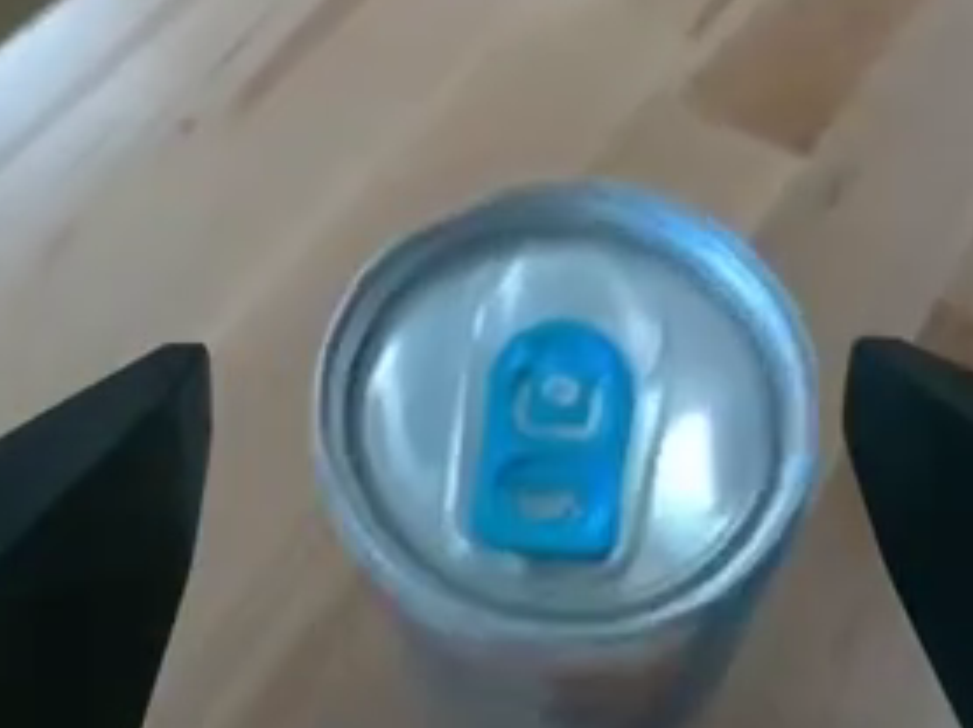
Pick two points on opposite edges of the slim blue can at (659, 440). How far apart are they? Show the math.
Real size ≈ 4.7 cm
Endpoints: (378, 586), (813, 361)
Size in the image = √((813 - 378)² + (586 - 361)²) = 490 px
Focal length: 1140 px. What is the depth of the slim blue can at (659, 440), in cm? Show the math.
Distance = focal length · real size / size in the image = 1140 · 4.7 / 490 = 10.9 cm
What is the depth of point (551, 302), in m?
0.118
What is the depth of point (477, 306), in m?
0.120
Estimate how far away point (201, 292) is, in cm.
28.7
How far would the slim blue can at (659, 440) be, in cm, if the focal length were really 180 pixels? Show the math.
Distance = focal length · real size / size in the image = 180 · 4.7 / 490 = 1.7 cm
